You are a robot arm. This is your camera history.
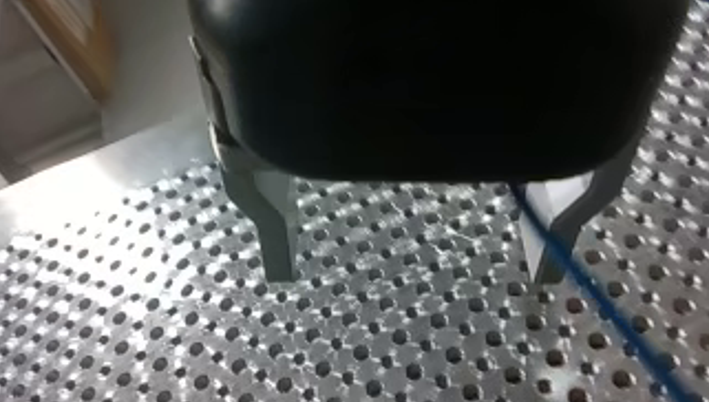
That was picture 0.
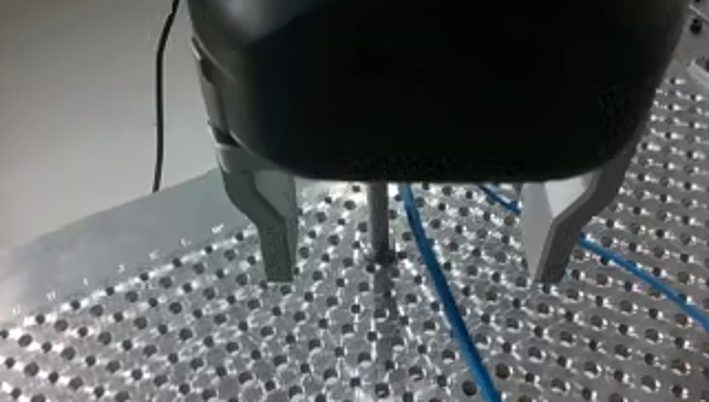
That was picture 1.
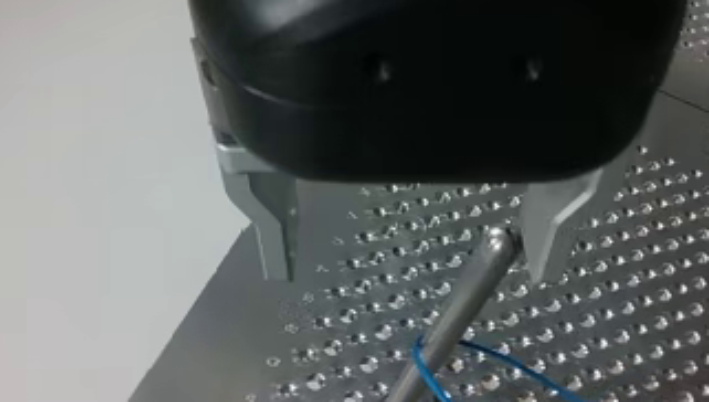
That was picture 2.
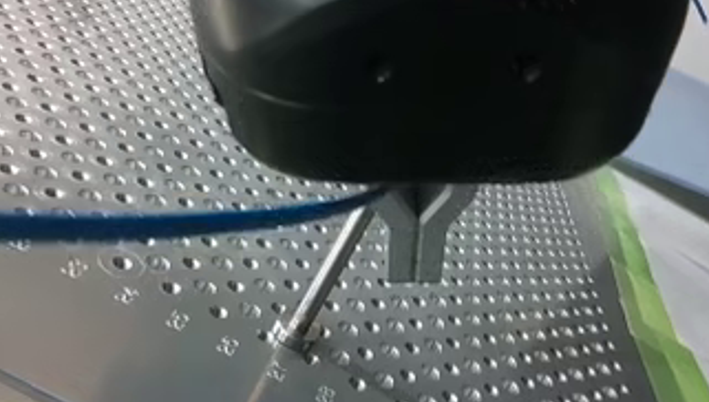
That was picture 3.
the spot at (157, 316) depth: 238 millimetres
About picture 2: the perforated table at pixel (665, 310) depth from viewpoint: 383 millimetres
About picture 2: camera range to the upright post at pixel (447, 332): 234 millimetres
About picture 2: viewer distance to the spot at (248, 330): 331 millimetres
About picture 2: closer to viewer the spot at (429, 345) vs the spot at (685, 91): The spot at (429, 345)
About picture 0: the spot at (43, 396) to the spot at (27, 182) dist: 182 millimetres
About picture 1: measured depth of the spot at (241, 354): 359 millimetres
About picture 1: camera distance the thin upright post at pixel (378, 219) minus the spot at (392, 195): -56 millimetres
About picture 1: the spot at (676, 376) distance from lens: 335 millimetres
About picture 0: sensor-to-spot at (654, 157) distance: 347 millimetres
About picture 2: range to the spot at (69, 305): 327 millimetres
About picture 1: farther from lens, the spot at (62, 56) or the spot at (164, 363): The spot at (62, 56)
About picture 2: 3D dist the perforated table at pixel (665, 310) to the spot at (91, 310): 312 millimetres
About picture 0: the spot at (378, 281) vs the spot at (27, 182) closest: The spot at (378, 281)
